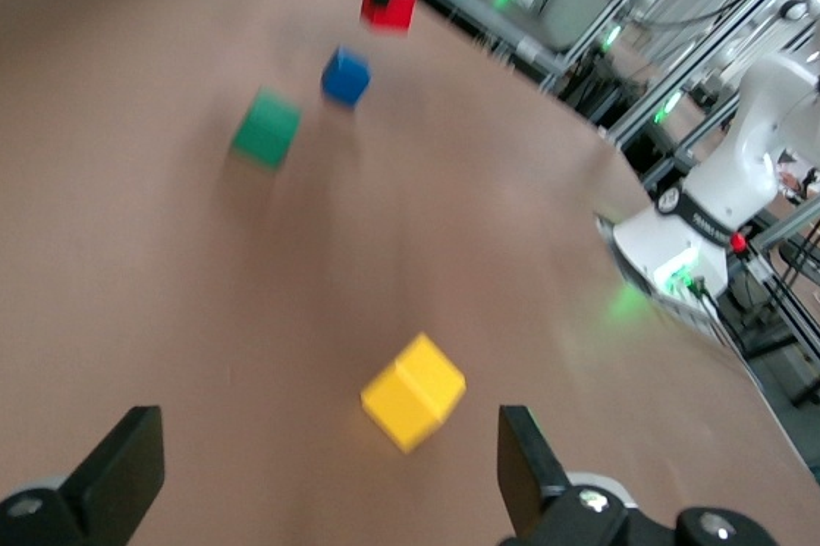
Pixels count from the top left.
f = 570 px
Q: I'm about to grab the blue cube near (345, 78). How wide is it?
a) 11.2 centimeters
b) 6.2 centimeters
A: b) 6.2 centimeters
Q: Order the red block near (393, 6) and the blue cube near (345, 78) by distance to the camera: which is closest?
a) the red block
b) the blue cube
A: a) the red block
